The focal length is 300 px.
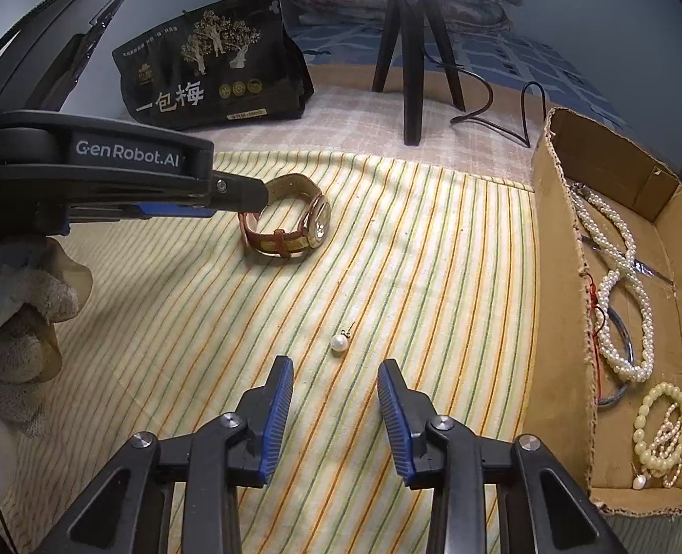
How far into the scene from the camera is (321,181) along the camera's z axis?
21.4 cm

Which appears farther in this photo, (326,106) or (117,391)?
(326,106)

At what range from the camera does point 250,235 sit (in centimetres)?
17.1

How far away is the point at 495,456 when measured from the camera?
67 mm

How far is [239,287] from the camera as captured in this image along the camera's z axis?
0.170 metres

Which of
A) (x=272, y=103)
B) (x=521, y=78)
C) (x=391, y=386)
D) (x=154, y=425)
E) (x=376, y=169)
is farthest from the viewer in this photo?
(x=521, y=78)

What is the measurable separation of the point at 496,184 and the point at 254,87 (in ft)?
0.807

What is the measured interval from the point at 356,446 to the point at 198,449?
0.256ft

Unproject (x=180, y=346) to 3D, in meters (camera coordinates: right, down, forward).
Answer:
(-0.092, 0.040, 0.152)

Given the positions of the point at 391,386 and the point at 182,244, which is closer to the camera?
the point at 391,386

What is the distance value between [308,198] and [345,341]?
108 millimetres

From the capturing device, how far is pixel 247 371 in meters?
0.142

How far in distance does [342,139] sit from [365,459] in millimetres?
243

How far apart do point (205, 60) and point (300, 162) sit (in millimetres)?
179

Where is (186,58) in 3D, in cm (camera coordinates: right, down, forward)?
(-16.7, -24.3, 23.1)

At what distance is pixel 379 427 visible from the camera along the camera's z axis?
0.122m

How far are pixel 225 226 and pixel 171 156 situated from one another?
0.126 m

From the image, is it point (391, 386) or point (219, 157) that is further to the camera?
point (219, 157)

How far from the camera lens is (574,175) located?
0.643ft

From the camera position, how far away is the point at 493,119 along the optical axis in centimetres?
26.8

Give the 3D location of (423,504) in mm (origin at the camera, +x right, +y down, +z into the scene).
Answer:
(37, 99, 100)

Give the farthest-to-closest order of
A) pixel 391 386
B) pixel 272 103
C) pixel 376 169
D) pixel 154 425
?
pixel 272 103 → pixel 376 169 → pixel 154 425 → pixel 391 386

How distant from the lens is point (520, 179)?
21.2cm
